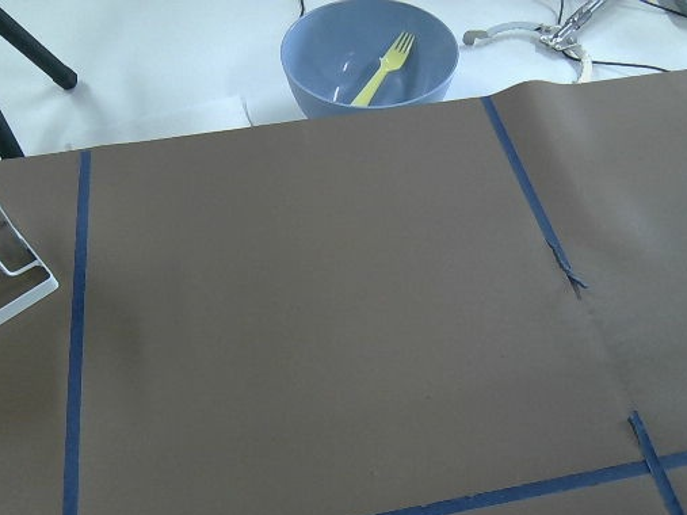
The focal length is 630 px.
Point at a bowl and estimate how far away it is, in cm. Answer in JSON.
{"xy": [334, 48], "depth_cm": 74.0}
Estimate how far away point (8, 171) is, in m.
0.58
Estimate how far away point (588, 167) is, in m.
0.59
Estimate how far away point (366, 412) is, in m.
0.46
